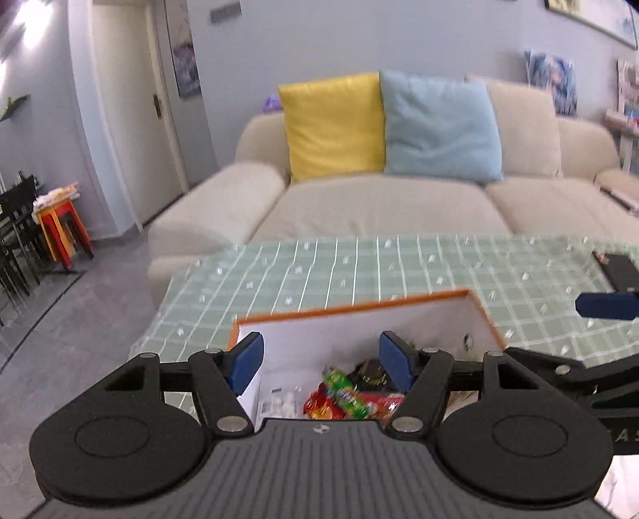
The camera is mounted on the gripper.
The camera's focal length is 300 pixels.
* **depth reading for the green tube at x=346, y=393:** 316 millimeters
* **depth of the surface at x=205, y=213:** 822 millimeters
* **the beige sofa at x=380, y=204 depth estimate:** 830 millimeters
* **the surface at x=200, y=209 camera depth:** 833 millimeters
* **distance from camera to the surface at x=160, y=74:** 2067 millimeters
